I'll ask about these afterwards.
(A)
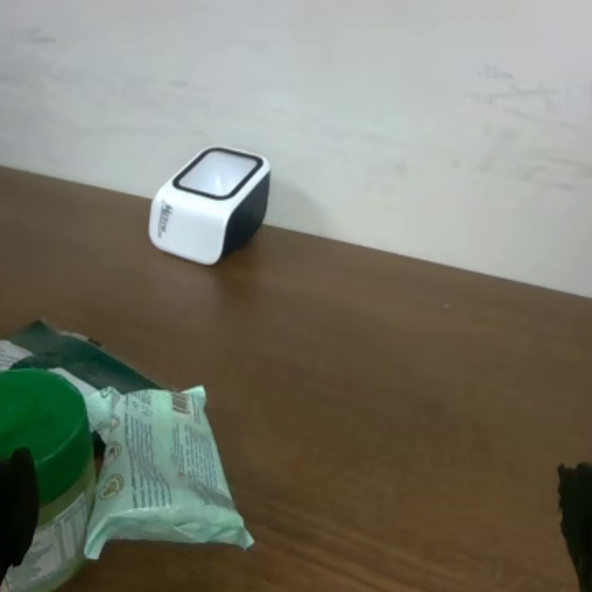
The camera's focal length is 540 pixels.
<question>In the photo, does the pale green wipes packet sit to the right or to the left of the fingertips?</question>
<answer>Left.</answer>
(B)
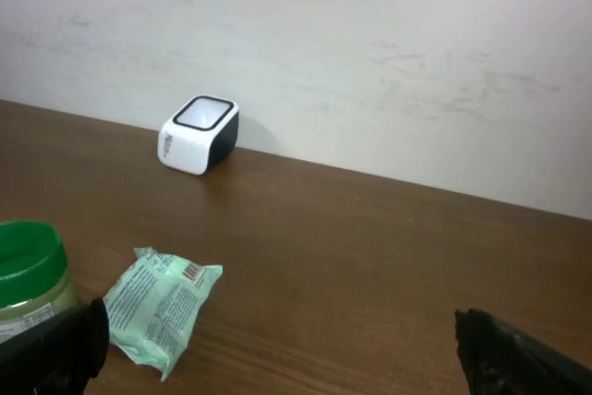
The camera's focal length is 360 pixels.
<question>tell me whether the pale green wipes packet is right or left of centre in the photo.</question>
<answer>Left.</answer>
